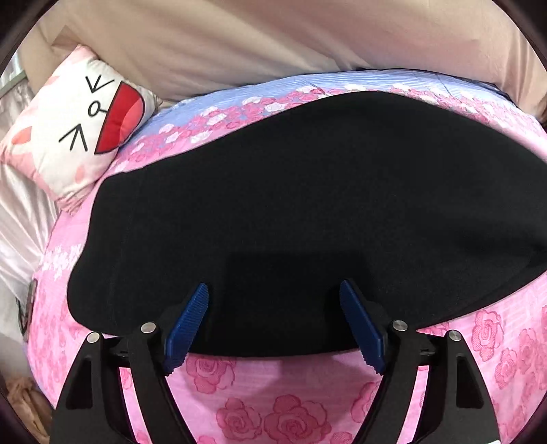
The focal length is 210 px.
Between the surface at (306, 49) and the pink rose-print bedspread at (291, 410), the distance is 493 mm.
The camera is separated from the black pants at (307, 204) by 142 mm.
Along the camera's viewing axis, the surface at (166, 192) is 174 mm out.
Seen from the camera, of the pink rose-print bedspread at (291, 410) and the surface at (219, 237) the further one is the surface at (219, 237).
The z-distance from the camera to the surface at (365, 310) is 81 mm.
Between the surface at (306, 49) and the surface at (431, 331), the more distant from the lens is the surface at (306, 49).
